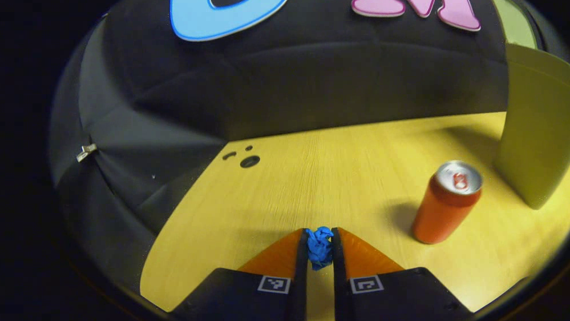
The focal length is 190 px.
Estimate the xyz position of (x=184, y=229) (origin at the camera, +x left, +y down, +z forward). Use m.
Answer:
(0.205, 0.154, 0.298)

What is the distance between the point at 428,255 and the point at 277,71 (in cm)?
45.8

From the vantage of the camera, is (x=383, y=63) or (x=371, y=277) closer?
(x=371, y=277)

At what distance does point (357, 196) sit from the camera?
0.889ft

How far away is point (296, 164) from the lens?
389 millimetres

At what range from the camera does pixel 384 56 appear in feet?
0.934

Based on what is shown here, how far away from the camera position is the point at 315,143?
441 millimetres

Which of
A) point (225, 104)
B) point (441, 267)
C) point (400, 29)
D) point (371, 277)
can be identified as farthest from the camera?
point (225, 104)

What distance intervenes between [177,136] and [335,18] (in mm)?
552

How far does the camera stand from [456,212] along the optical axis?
0.112m

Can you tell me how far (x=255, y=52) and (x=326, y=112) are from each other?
235mm

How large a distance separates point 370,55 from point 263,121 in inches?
12.63

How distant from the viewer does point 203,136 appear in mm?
529

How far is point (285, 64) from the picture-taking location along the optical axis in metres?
0.340

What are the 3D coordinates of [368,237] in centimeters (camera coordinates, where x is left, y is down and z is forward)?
(-10.5, 12.0, 20.5)

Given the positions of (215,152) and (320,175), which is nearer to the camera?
(320,175)

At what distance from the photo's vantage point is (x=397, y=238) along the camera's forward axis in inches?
7.35

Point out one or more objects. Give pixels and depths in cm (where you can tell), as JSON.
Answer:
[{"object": "garbage bin", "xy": [541, 121]}, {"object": "desk", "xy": [304, 179], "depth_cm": 34.3}, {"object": "blue crumpled paper", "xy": [319, 245], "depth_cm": 12.5}, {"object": "pop can", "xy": [445, 203], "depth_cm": 12.2}]
